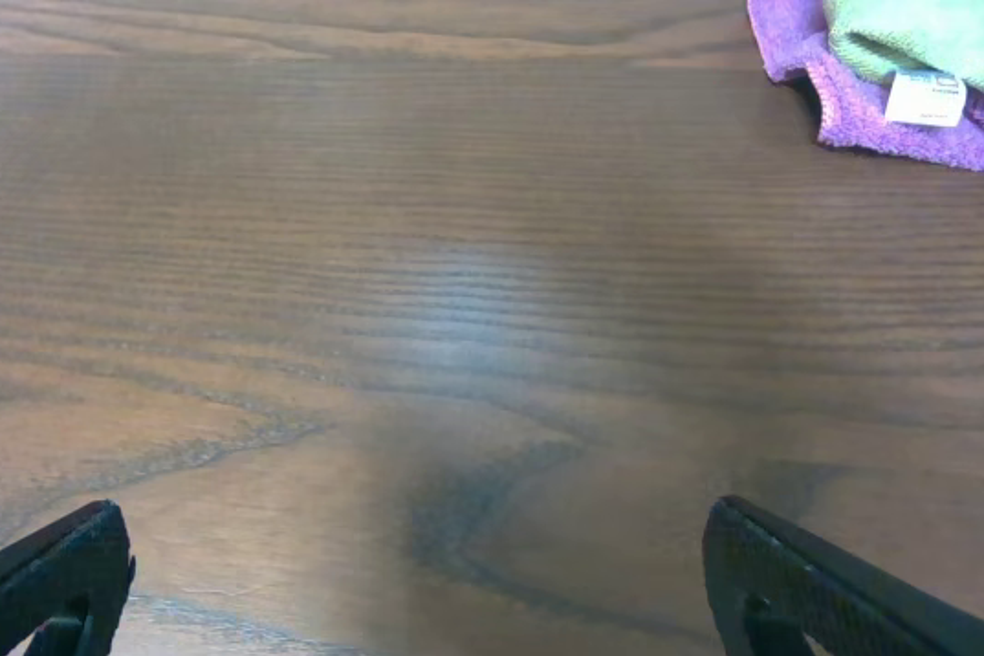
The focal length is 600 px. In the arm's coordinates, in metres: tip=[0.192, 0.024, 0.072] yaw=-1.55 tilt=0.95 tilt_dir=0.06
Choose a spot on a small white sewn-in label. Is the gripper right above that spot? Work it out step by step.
Small white sewn-in label: pixel (926, 101)
Spot straight below the gripper: (425, 600)
Offset right in the image ≈ 0.183 m
Offset up in the image ≈ 0.162 m
Image right, in the arm's axes = (cos(yaw), sin(yaw)) = (cos(-1.55), sin(-1.55)) = (0.021, -1.000)
Image up, in the arm's axes = (-sin(yaw), cos(yaw)) = (1.000, 0.021)
Move = offset right × image right + offset up × image up = 0.183 × (0.021, -1.000) + 0.162 × (1.000, 0.021) = (0.166, -0.180) m
New position = tip + move = (0.192, 0.024) + (0.166, -0.180) = (0.358, -0.156) m
Length of the move = √(0.166² + (-0.180)²) = 0.245 m
Lined up (within 0.02 m)? 0.245 ≥ 0.02, so no
